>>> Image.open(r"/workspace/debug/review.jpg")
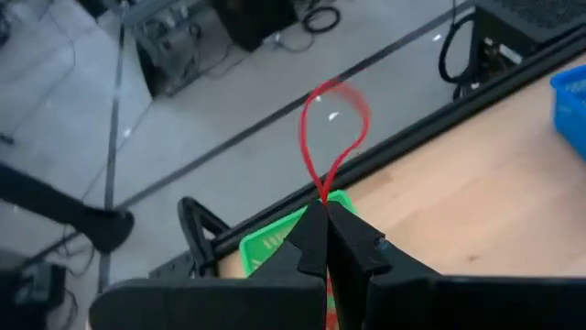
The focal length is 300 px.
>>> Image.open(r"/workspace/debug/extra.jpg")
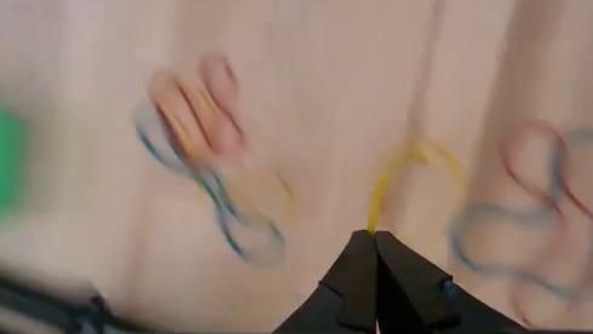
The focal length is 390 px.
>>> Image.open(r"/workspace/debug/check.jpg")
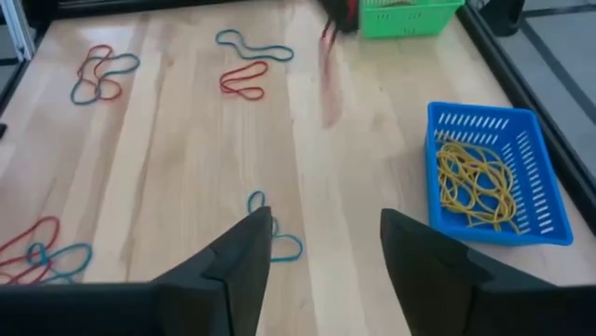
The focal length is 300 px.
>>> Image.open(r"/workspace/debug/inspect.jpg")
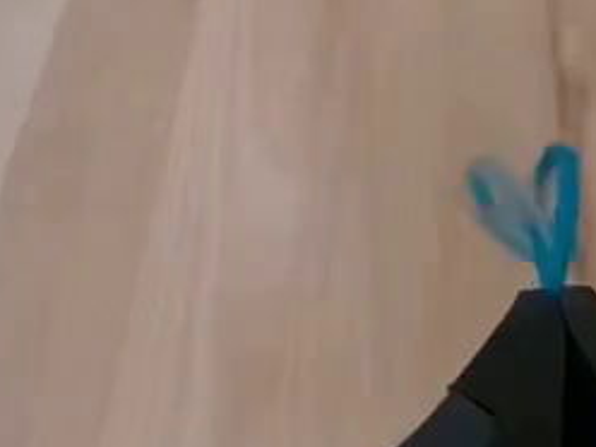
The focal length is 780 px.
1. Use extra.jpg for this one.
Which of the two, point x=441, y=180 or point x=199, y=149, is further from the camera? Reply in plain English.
Point x=199, y=149, by depth.
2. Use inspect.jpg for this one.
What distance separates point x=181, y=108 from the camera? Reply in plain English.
0.29 meters, roughly.
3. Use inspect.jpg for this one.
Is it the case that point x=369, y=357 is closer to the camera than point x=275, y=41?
yep
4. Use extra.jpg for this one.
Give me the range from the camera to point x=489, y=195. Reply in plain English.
Around 0.24 meters.
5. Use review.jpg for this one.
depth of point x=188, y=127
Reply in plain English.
Estimated at 1.95 meters.
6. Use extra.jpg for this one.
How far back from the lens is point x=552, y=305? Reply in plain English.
Point x=552, y=305 sits about 0.24 meters away.
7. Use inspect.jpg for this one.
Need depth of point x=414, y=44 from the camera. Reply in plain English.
The depth is 0.30 meters.
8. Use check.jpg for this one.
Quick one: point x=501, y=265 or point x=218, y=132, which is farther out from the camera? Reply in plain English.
That's point x=218, y=132.
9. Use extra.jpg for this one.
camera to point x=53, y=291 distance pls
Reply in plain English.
It's about 0.37 meters away.
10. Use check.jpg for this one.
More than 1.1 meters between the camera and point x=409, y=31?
nope
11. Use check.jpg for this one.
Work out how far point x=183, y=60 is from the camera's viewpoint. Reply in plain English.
0.48 meters, roughly.
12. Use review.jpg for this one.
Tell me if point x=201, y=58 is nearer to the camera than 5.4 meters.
yep
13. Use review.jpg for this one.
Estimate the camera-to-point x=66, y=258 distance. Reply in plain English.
The depth is 1.70 meters.
